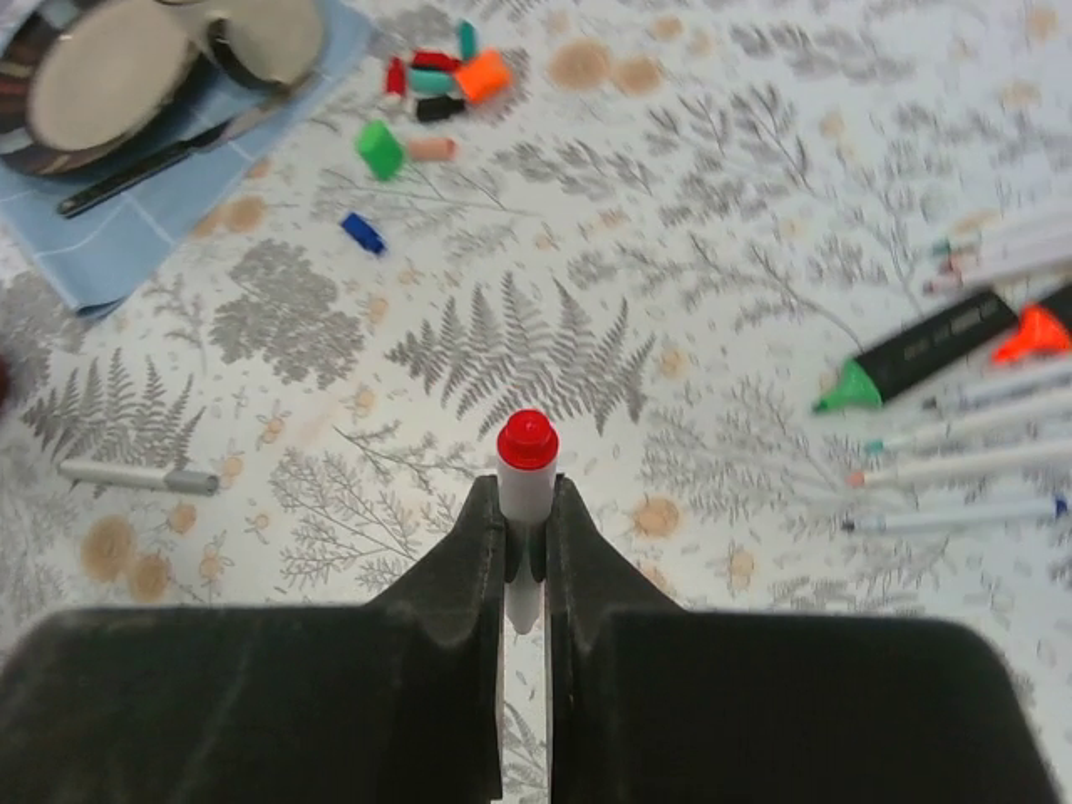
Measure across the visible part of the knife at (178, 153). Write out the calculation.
Physical size ≈ 21.9 cm
Edge pixels: (61, 214), (310, 85)
Size in the image = √((310 − 61)² + (214 − 85)²) = 280 px
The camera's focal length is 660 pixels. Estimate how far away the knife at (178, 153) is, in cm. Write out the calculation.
Depth = focal length × physical size ÷ size in the image = 660 × 21.9 ÷ 280 = 51.6 cm
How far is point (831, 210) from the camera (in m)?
0.346
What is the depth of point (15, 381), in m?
0.473
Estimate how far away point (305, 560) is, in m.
0.368
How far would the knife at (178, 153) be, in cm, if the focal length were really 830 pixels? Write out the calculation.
Depth = focal length × physical size ÷ size in the image = 830 × 21.9 ÷ 280 = 64.9 cm
